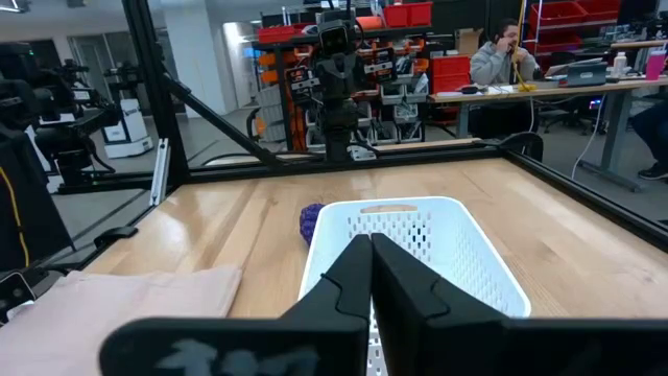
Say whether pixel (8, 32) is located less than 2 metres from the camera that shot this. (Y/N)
N.
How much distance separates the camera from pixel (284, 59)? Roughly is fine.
Roughly 2.6 metres.
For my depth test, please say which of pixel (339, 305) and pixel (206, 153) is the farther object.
Pixel (206, 153).
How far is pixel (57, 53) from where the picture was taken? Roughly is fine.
Roughly 4.3 metres.
